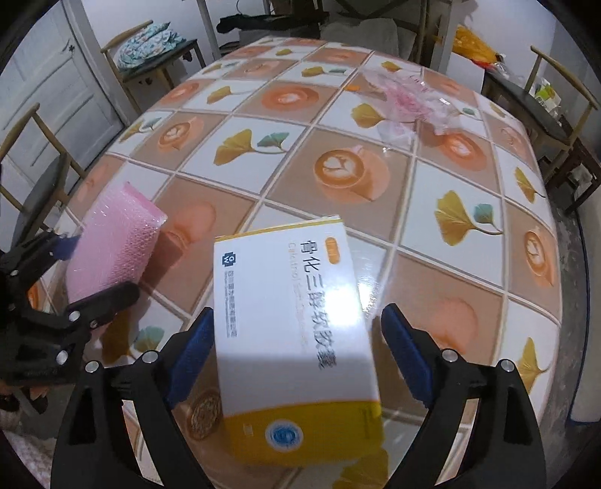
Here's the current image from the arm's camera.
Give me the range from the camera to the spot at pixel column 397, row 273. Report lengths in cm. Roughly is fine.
14
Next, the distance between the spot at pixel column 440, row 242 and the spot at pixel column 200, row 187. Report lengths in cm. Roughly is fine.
19
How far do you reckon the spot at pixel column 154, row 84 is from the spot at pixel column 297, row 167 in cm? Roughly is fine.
133
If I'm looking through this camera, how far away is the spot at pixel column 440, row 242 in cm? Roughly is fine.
14
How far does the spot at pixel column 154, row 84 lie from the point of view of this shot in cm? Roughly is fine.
85
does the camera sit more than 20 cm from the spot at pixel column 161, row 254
no
